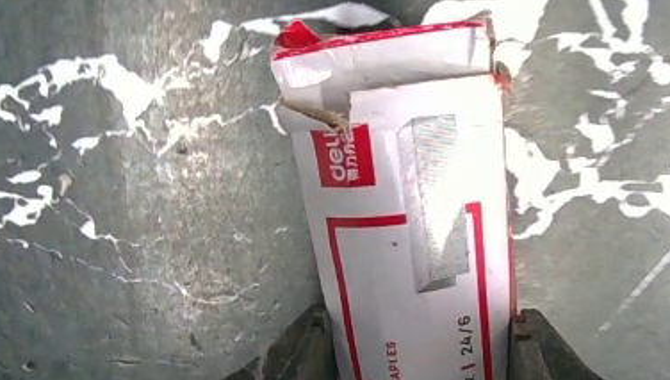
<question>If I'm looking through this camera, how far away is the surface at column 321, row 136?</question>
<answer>12.2 centimeters.</answer>
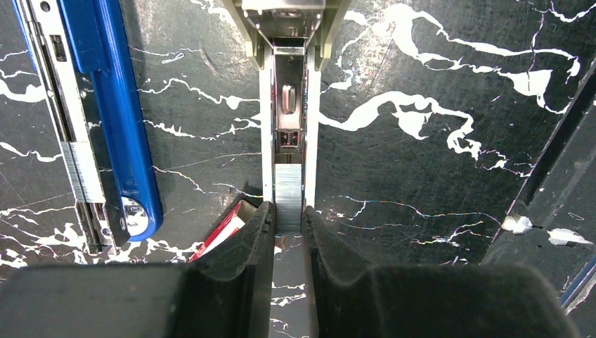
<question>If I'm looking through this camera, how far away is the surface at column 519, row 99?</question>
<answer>15.9 centimeters.</answer>
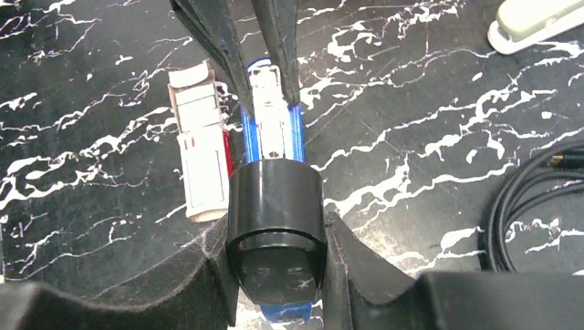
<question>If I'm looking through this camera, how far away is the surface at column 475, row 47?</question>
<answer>32.5 centimeters.</answer>
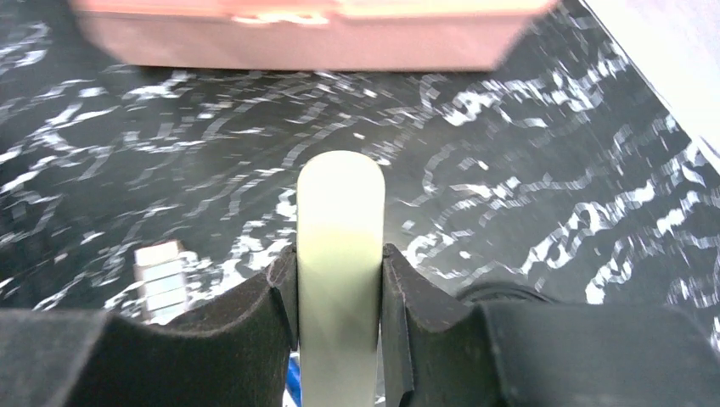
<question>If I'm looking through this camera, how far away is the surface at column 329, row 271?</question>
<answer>12.1 centimeters.</answer>
